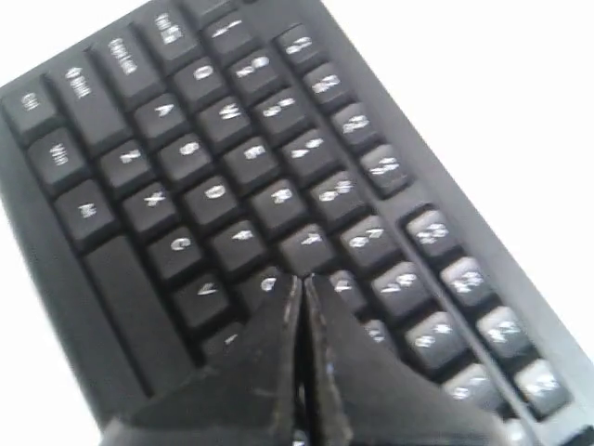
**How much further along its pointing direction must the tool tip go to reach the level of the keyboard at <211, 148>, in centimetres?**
6.0

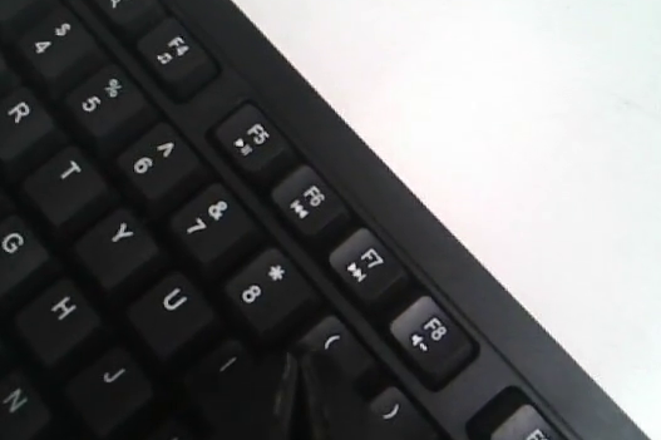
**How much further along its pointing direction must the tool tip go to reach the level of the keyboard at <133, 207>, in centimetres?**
3.2

